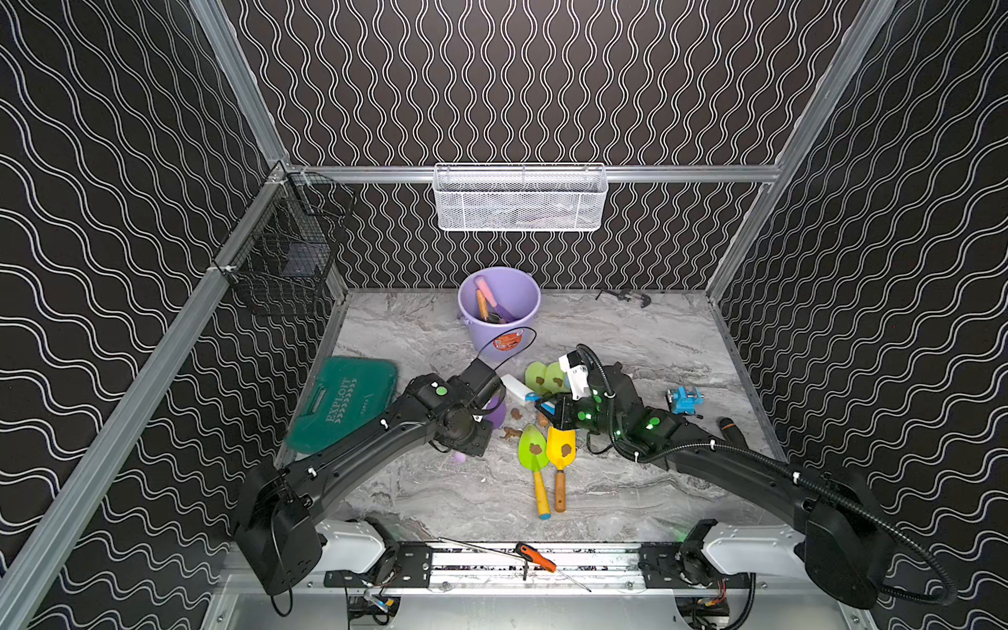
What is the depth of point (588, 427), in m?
0.697
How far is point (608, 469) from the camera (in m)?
0.883
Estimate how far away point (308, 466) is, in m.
0.441
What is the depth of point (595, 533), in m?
0.805
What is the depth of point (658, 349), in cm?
110.2
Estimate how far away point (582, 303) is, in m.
1.197
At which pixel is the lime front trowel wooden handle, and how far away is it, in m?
(483, 304), 1.041 m
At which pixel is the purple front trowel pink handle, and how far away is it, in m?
(504, 314), 1.128 m
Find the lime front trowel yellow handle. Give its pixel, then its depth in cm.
(532, 449), 90.9 cm
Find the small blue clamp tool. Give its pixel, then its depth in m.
(686, 402), 0.944 m
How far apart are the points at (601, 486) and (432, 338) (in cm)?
58.6
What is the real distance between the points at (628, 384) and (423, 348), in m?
0.641
